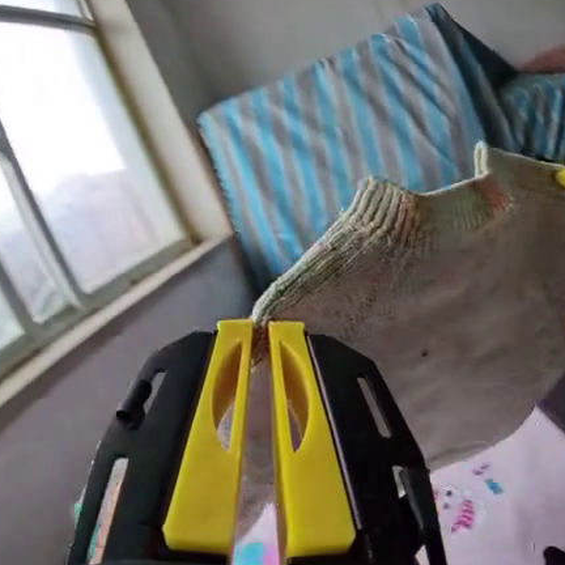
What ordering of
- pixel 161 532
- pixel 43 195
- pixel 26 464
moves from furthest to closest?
pixel 43 195 → pixel 26 464 → pixel 161 532

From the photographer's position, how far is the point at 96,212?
58.87 inches

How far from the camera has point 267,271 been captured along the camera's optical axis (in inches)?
72.98

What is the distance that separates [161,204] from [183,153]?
290 mm

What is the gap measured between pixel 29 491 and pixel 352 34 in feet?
7.79

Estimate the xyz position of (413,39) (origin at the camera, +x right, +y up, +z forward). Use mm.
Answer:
(540, 982, 1275)

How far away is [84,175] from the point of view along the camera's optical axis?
4.841ft

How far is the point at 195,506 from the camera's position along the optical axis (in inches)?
2.40

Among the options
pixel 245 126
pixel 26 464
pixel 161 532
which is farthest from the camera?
pixel 245 126

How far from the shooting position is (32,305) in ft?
3.59

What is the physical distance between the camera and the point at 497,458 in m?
0.63

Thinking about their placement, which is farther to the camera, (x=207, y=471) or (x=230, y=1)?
(x=230, y=1)

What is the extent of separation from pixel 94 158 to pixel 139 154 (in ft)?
0.97

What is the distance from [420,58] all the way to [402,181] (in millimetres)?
515

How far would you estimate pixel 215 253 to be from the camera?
1.71 m

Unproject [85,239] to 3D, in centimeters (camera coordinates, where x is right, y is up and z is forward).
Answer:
(-82.1, 19.4, 140.9)

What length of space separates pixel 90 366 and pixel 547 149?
6.285ft

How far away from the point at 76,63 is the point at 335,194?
147.7 centimetres

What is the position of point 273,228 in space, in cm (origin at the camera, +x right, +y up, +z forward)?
(-3.8, 25.6, 173.1)

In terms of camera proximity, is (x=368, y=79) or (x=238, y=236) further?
(x=238, y=236)

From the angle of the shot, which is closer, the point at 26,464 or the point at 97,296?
the point at 26,464

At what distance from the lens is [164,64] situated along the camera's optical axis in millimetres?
1772

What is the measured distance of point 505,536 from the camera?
1.529ft
